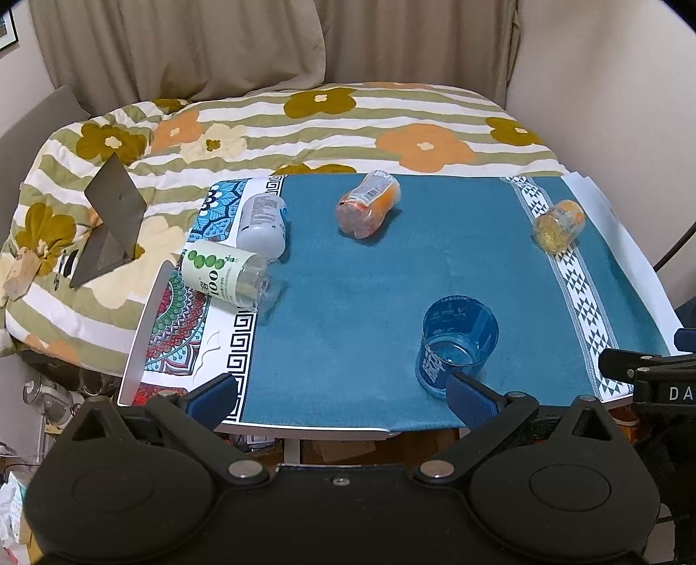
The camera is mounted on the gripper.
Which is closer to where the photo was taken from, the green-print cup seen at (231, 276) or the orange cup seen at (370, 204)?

the green-print cup

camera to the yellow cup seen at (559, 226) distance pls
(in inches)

13.8 in

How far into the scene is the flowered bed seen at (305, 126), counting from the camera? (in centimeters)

94.0 cm

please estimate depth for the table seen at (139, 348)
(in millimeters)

305 mm

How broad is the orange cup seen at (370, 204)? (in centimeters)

5.4 cm

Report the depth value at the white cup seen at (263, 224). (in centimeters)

35.6 cm

